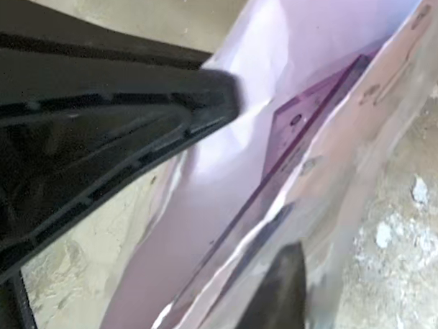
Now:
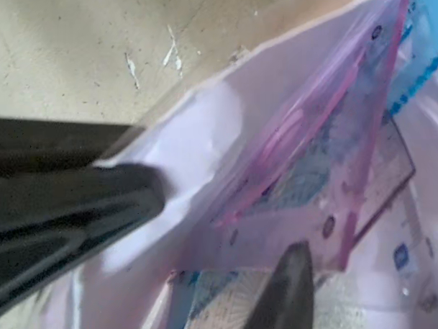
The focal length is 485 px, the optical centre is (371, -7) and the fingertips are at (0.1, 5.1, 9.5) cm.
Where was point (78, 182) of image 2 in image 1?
[192, 74]
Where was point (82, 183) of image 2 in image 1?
[194, 75]
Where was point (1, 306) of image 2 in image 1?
[133, 171]
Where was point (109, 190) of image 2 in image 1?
[209, 83]
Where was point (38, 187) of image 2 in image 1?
[172, 72]
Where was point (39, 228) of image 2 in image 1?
[168, 100]
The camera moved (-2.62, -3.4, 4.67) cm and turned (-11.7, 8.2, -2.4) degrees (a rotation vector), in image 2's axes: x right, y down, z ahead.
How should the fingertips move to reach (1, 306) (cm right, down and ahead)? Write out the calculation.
Same point in image 1: (133, 171)
Lens distortion: small
Without the rotation = (133, 171) rotated by (11.7, -8.2, 2.4) degrees = (50, 63)
Shift in y = 63 - 306 = -243 px
Pixels from centre = 63 - (-7) = 70 px
Depth = (focal length · move down - pixels from centre · move ahead) / shift = (485 · (-3.4) - 70 · 4.67) / (-243) = (-1649 - 326.9) / (-243) = -1975.9 / (-243) = 8.1 cm
Right of the camera ≈ -6.3 cm
Down from the camera ≈ 4.9 cm
Offset = (right, down, depth) - fingertips = (-6.3, 4.9, 8.1) - (0.1, 5.1, 9.5) = (-6.4, -0.2, -1.4) cm
If I closed now, would that point be between the fingertips? no
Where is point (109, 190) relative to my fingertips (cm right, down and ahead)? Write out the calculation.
Same point in image 1: (209, 83)
Lens distortion: small
Without the rotation = (209, 83) rotated by (11.7, -8.2, 2.4) degrees = (129, -23)
Shift in y = -23 - 190 = -213 px
Pixels from centre = -23 - (-7) = -16 px
Depth = (focal length · move down - pixels from centre · move ahead) / shift = (485 · (-3.4) - (-16) · 4.67) / (-213) = (-1649 - (-74.72)) / (-213) = -1574.28 / (-213) = 7.4 cm
Right of the camera ≈ -4.0 cm
Down from the camera ≈ 2.8 cm
Offset = (right, down, depth) - fingertips = (-4.0, 2.8, 7.4) - (0.1, 5.1, 9.5) = (-4.1, -2.3, -2.1) cm
If I closed now, would that point be between the fingertips? no
